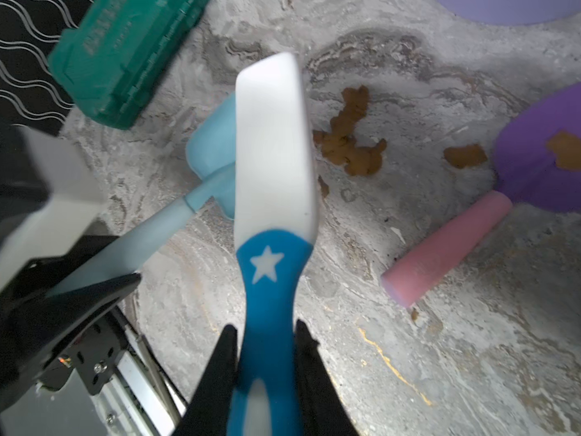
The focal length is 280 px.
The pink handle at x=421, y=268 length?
roughly 10.6 centimeters
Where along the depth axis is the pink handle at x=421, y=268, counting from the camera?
roughly 19.0 centimeters
